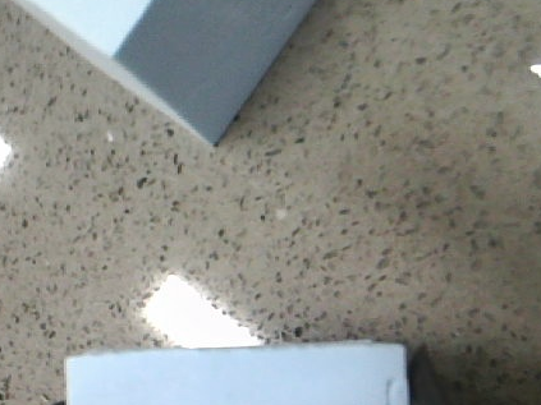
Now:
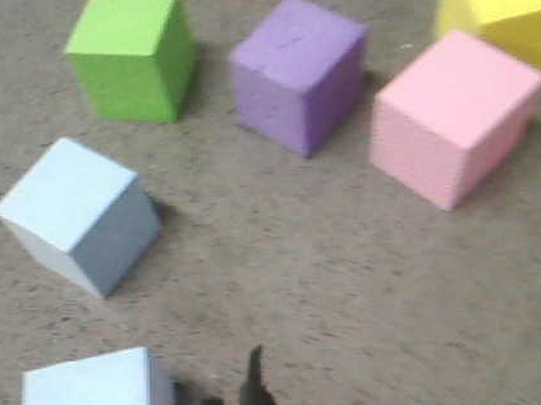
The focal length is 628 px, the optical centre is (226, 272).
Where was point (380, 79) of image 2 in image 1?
out of view
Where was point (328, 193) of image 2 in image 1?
out of view
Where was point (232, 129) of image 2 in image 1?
out of view
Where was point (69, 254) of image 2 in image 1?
[125, 61]
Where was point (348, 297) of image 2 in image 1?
out of view
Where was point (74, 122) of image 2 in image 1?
out of view
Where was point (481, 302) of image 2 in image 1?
out of view
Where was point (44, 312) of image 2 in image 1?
[102, 166]
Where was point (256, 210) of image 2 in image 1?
out of view
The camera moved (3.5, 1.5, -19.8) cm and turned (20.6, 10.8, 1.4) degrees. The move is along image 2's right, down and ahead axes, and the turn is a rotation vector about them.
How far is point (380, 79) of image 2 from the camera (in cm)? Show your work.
Same point in image 1: out of view, so can't triangulate
Depth ≈ 42.8 cm
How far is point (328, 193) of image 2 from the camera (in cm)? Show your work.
Same point in image 1: out of view, so can't triangulate
Depth ≈ 39.5 cm
